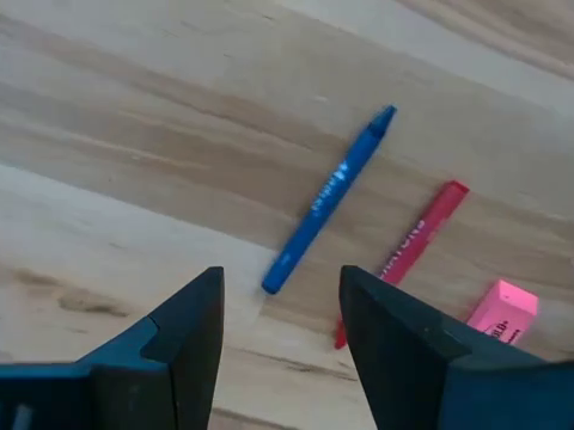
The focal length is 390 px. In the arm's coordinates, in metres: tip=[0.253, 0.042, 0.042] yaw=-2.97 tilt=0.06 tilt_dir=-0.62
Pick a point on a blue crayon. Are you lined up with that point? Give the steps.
Blue crayon: at (327, 202)
Where the gripper would land: (281, 222)
Offset right in the image ≈ 0.018 m
Offset up in the image ≈ 0.009 m
Image right, in the arm's axes = (cos(yaw), sin(yaw)) = (cos(-2.97), sin(-2.97)) = (-0.985, -0.171)
Image up, in the arm's axes = (-sin(yaw), cos(yaw)) = (0.171, -0.985)
Move = offset right × image right + offset up × image up = 0.018 × (-0.985, -0.171) + 0.009 × (0.171, -0.985) = (-0.016, -0.012) m
Target = tip + move = (0.253, 0.042) + (-0.016, -0.012) = (0.237, 0.030) m
Length of the move = √((-0.016)² + (-0.012)²) = 0.02000 m
Lined up (within 0.02 m)? 0.02000 ≥ 0.02, so no
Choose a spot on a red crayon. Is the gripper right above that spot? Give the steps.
Red crayon: at (453, 191)
Where the gripper would land: (281, 222)
Offset right in the image ≈ 0.067 m
Offset up in the image ≈ 0.014 m
Image right, in the arm's axes = (cos(yaw), sin(yaw)) = (cos(-2.97), sin(-2.97)) = (-0.985, -0.171)
Image up, in the arm's axes = (-sin(yaw), cos(yaw)) = (0.171, -0.985)
Move = offset right × image right + offset up × image up = 0.067 × (-0.985, -0.171) + 0.014 × (0.171, -0.985) = (-0.064, -0.025) m
Target = tip + move = (0.253, 0.042) + (-0.064, -0.025) = (0.189, 0.017) m
Length of the move = √((-0.064)² + (-0.025)²) = 0.069 m
Lined up (within 0.02 m)? 0.069 ≥ 0.02, so no
